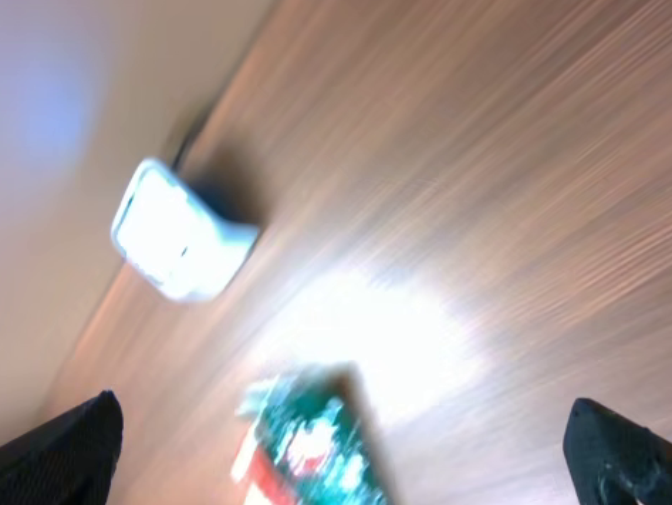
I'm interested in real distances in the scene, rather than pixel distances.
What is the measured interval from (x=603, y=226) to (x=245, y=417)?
435 millimetres

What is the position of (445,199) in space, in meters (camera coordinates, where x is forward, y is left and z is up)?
(0.369, -0.088, 0.042)

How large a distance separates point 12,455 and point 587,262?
328 millimetres

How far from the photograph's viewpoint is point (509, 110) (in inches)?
13.04

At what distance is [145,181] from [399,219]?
265 mm

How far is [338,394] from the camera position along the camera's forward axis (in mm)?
458

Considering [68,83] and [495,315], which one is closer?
[495,315]

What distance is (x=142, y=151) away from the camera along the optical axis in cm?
52.4

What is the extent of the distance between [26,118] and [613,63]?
0.465m

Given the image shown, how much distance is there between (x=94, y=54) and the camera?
0.393 m

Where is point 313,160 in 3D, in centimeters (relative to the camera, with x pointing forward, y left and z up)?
(44.6, 2.2, 8.9)

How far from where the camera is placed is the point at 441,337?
0.383 meters

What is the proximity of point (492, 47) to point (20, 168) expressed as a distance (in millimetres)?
440

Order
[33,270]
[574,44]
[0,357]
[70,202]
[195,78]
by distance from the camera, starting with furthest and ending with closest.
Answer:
[0,357] > [33,270] > [70,202] > [195,78] > [574,44]

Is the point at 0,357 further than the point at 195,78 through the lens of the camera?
Yes

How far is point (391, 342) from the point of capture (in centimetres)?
41.5

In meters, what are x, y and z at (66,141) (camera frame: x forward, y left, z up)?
(0.452, 0.264, 0.108)

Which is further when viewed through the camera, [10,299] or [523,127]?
[10,299]

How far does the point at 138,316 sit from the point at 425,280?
466mm

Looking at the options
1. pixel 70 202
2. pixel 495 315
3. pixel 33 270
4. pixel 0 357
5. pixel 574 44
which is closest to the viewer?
pixel 574 44

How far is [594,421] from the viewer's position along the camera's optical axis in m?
0.084

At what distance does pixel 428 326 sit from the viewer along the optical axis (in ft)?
1.279

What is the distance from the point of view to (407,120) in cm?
38.1
